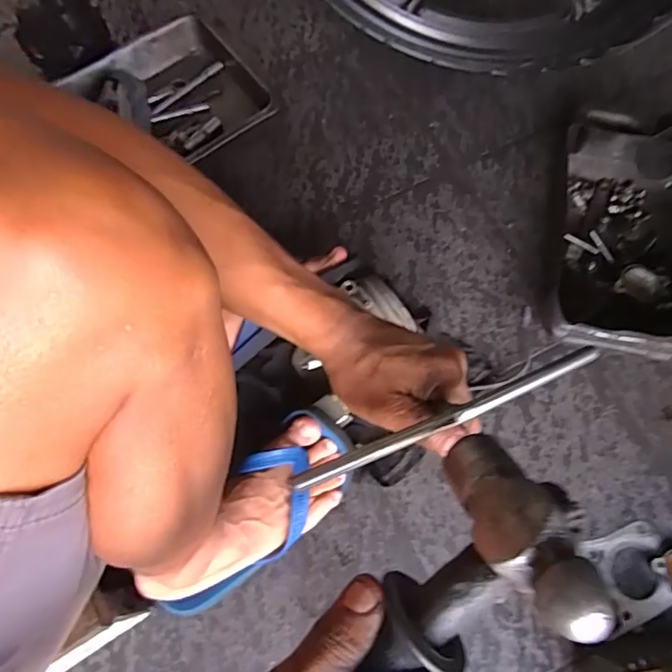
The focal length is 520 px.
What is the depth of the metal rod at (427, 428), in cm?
30.0
